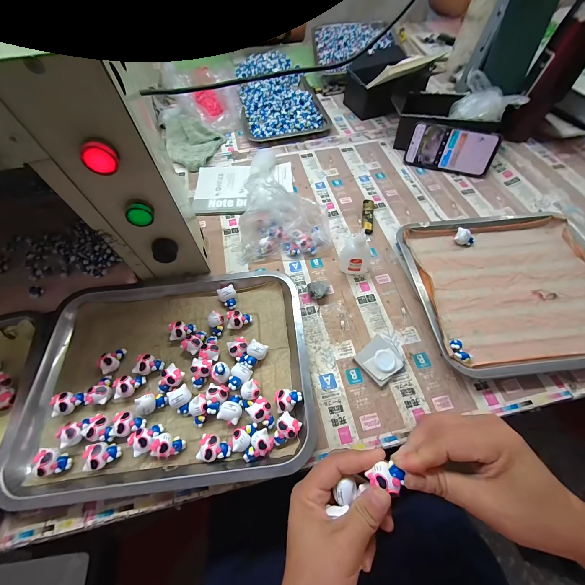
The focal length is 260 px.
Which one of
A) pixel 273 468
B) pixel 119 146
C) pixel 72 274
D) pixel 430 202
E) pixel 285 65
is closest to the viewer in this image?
pixel 119 146

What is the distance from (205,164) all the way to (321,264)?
0.353 m

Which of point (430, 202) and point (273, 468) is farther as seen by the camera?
point (430, 202)

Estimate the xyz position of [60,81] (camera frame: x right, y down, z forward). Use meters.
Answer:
(-0.175, -0.159, 0.192)

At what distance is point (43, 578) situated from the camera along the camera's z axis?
41.1cm

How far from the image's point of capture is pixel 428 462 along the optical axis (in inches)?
7.86

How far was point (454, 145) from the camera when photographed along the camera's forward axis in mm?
508

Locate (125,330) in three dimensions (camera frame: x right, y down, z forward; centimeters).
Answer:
(-24.5, 5.7, 37.6)

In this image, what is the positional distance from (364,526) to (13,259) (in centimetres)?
63.6

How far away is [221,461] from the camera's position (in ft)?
0.938

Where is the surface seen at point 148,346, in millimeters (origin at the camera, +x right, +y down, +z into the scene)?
(-205, 77, 362)

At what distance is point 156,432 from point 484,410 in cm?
39.6

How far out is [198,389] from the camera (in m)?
0.329

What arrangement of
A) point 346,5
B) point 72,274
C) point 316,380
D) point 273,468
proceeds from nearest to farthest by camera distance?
1. point 273,468
2. point 316,380
3. point 72,274
4. point 346,5

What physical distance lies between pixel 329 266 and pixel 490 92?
0.438 metres

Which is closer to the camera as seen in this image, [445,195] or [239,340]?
[239,340]

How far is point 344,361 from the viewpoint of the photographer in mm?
348

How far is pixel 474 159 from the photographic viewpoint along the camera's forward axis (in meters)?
0.510

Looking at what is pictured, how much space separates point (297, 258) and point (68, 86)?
0.316 metres

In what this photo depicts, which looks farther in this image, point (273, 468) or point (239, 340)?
point (239, 340)

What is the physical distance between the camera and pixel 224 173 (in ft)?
1.787

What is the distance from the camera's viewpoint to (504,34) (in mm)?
455

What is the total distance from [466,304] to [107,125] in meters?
0.482
